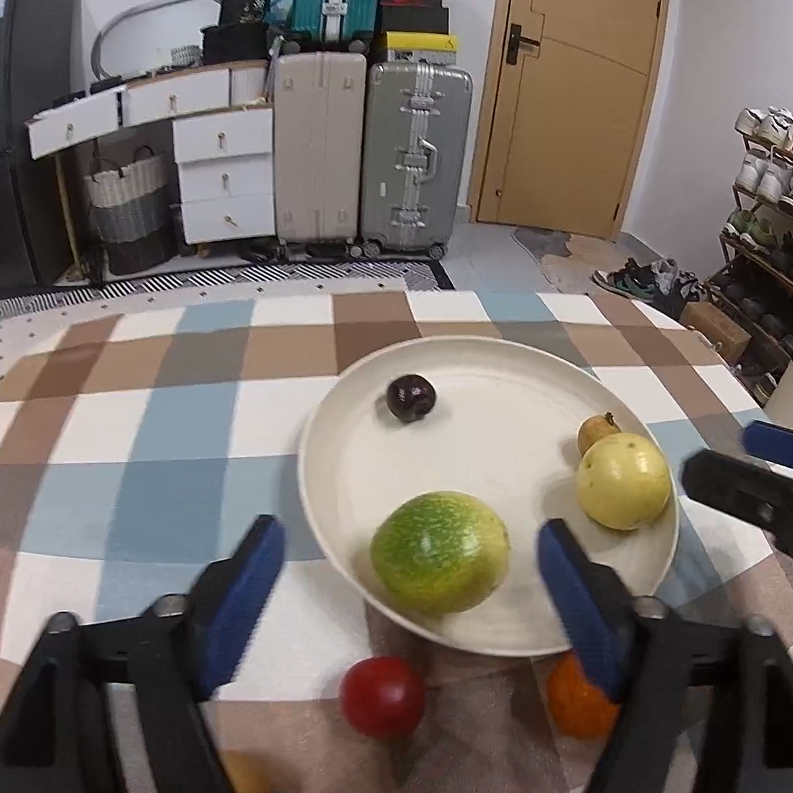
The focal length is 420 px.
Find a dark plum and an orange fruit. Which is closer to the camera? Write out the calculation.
Dark plum: at (411, 398), depth ≈ 22.6 cm
Orange fruit: at (581, 699), depth ≈ 11.0 cm
Depths: 11.0 < 22.6
Answer: orange fruit
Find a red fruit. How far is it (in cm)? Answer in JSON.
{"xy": [381, 696], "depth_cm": 11.3}
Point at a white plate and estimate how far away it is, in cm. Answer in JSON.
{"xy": [313, 461], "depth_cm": 18.9}
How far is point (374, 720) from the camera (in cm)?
10.9
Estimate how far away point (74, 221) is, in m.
1.166
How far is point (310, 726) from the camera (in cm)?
12.2
